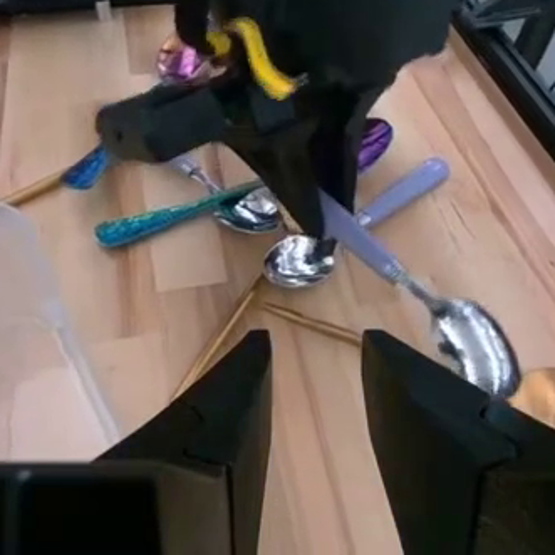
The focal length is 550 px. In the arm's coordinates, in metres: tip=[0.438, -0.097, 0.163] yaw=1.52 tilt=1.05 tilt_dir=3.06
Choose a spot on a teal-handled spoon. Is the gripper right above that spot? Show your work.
Teal-handled spoon: at (168, 222)
Where the gripper would land: (272, 543)
Offset right in the picture ≈ -0.065 m
Offset up in the picture ≈ 0.175 m
Picture right, in the arm's axes = (cos(yaw), sin(yaw)) = (cos(1.52), sin(1.52)) = (0.051, 0.999)
Picture up, in the arm's axes = (-sin(yaw), cos(yaw)) = (-0.999, 0.051)
Move = offset right × picture right + offset up × picture up = -0.065 × (0.051, 0.999) + 0.175 × (-0.999, 0.051) = (-0.178, -0.056) m
New position = tip + move = (0.438, -0.097) + (-0.178, -0.056) = (0.260, -0.153) m
Length of the move = √((-0.178)² + (-0.056)²) = 0.187 m
Lined up (within 0.02 m)? 0.187 ≥ 0.02, so no
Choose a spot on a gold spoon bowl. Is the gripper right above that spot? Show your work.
Gold spoon bowl: at (554, 403)
Where the gripper would land: (272, 543)
Offset right in the picture ≈ 0.145 m
Offset up in the picture ≈ 0.064 m
Picture right, in the arm's axes = (cos(yaw), sin(yaw)) = (cos(1.52), sin(1.52)) = (0.051, 0.999)
Picture up, in the arm's axes = (-sin(yaw), cos(yaw)) = (-0.999, 0.051)
Move = offset right × picture right + offset up × picture up = 0.145 × (0.051, 0.999) + 0.064 × (-0.999, 0.051) = (-0.057, 0.148) m
New position = tip + move = (0.438, -0.097) + (-0.057, 0.148) = (0.381, 0.051) m
Length of the move = √((-0.057)² + 0.148²) = 0.159 m
Lined up (within 0.02 m)? 0.159 ≥ 0.02, so no
